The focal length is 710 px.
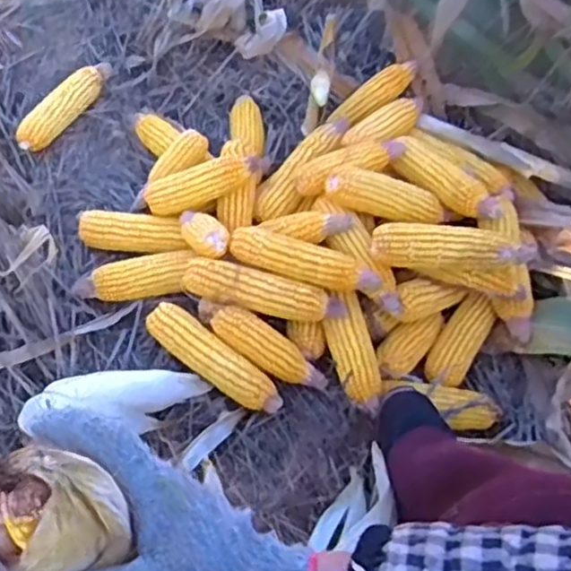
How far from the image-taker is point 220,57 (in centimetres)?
132.1

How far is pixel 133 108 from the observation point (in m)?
1.25

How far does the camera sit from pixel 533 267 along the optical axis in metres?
1.09

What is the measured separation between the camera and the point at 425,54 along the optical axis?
120.2cm

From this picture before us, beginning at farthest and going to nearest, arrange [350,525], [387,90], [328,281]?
[387,90]
[328,281]
[350,525]

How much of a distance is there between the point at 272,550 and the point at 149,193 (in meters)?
0.72

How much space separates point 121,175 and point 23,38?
0.42 meters

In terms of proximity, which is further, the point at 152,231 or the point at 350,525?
the point at 152,231

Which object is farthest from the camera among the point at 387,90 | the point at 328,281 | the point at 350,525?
the point at 387,90

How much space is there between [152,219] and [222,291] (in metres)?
0.18

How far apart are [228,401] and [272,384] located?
0.06 metres

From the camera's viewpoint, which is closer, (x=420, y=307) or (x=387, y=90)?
(x=420, y=307)

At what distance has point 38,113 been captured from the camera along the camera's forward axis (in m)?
1.15

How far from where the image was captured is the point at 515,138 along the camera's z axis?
1.25 meters

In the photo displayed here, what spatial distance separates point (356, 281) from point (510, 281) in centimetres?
22.0

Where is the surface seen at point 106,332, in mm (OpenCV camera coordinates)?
(-257, 66, 991)

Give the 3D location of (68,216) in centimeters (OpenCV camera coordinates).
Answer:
(-34.6, -11.0, 109.6)

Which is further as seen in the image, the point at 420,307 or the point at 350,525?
the point at 420,307

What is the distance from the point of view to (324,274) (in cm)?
95.3

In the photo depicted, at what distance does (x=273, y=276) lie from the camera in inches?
37.59

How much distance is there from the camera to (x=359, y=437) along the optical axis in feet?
3.06

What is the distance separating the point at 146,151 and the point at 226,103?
0.19m

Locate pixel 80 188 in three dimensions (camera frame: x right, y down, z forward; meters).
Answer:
(-0.338, -0.159, 1.133)
